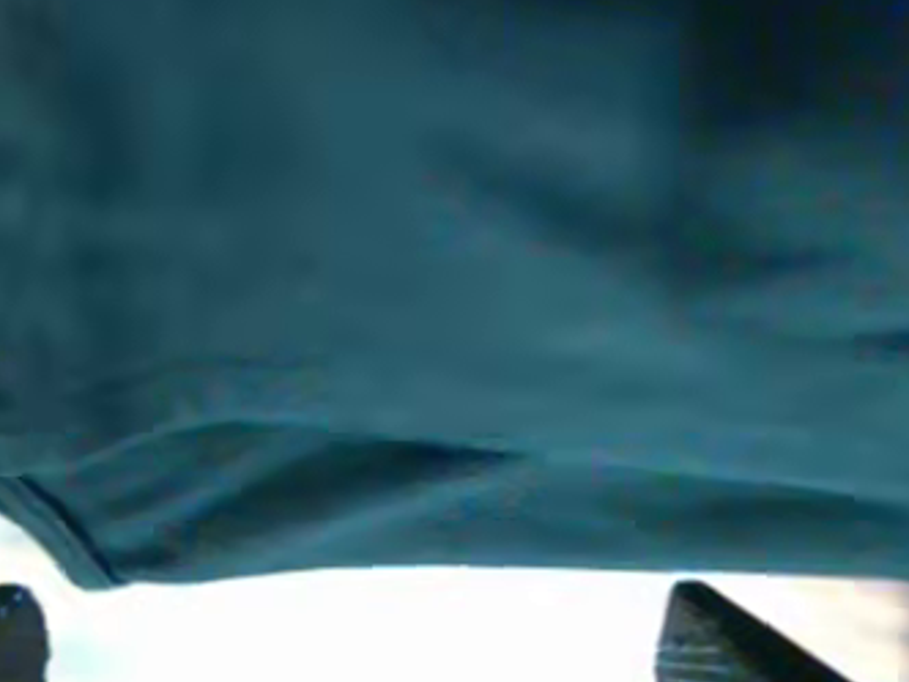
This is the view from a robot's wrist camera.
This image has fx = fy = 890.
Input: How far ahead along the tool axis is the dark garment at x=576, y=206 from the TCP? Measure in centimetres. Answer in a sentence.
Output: Measured along the approach axis, the fingertips are short of the dark garment by 4.9 centimetres.
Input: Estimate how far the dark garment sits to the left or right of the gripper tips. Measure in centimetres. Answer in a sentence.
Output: Measured left/right from the fingertips, the dark garment sits 3.5 centimetres right.
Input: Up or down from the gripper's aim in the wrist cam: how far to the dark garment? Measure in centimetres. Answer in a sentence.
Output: To bring the jaws onto the dark garment vertically in the wrist view, the gripper should travel 3.0 centimetres up.
